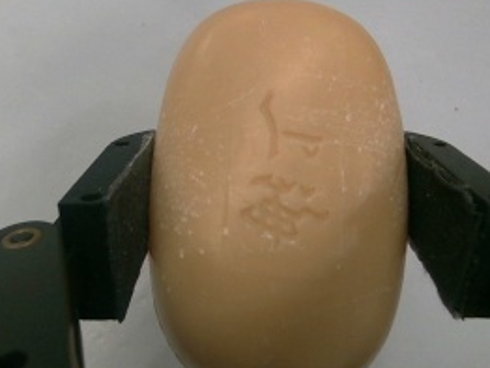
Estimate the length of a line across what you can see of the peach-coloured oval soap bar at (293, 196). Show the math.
Real size ~ 5.3 cm
Edges: (152, 196), (404, 196)
Size in the image = 404 - 152 = 252 px
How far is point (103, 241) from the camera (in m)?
0.07
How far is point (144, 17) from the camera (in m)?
0.18
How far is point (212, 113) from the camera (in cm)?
8.2
